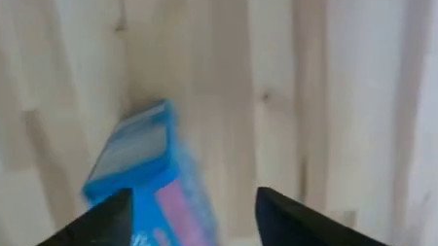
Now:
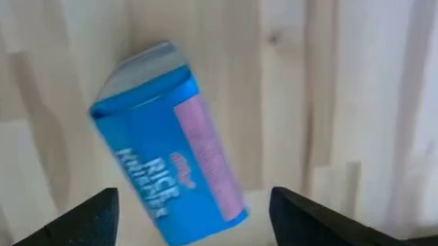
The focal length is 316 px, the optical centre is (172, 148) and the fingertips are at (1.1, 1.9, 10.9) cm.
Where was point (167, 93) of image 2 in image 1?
[150, 178]
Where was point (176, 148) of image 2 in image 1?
[159, 224]
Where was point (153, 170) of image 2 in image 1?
[136, 245]
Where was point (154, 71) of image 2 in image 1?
[141, 154]
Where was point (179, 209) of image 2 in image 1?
out of view
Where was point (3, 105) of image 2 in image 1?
[16, 155]
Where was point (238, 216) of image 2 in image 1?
out of view
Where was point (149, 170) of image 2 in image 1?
[134, 243]
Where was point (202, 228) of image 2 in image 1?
out of view
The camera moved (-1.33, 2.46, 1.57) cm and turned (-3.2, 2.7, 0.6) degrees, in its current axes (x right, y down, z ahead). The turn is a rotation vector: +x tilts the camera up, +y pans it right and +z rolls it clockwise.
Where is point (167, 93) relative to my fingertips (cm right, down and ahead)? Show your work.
Match in image 1: (150, 178)
Lens distortion: small
Without the rotation = (150, 178) rotated by (3.2, -2.7, -0.6) degrees = (135, 161)
Parallax in y = 161 - 93 = 68 px
Pixels from centre = 161 - 148 = 13 px
Depth = (focal length * move down - pixels from centre * move ahead) / parallax = (316 * 2.46 - 13 * 1.57) / 68 = (777.36 - 20.41) / 68 = 756.95 / 68 = 11.1 cm
Right of the camera = (x - centre x) * depth / focal length = (167 - 172) * 11.1 / 316 = -0.2 cm
Down from the camera = (y - centre y) * depth / focal length = (93 - 148) * 11.1 / 316 = -1.9 cm
Offset = (right, down, depth) - fingertips = (-0.2, -1.9, 11.1) - (1.1, 1.9, 10.9) = (-1.3, -3.8, 0.2) cm
Is that point where the fingertips would close? no
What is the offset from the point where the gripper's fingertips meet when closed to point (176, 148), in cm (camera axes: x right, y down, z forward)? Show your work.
Match in image 1: (159, 224)
Lens distortion: small
Without the rotation = (159, 224) rotated by (3.2, -2.7, -0.6) degrees = (145, 206)
Parallax in y = 206 - 148 = 58 px
Pixels from centre = 206 - 148 = 58 px
Depth = (focal length * move down - pixels from centre * move ahead) / parallax = (316 * 2.46 - 58 * 1.57) / 58 = (777.36 - 91.06) / 58 = 686.3 / 58 = 11.8 cm
Right of the camera = (x - centre x) * depth / focal length = (176 - 172) * 11.8 / 316 = 0.1 cm
Down from the camera = (y - centre y) * depth / focal length = (148 - 148) * 11.8 / 316 = 0.0 cm
Offset = (right, down, depth) - fingertips = (0.1, 0.0, 11.8) - (1.1, 1.9, 10.9) = (-1.0, -1.9, 0.9) cm
Is that point where the fingertips would close? maybe
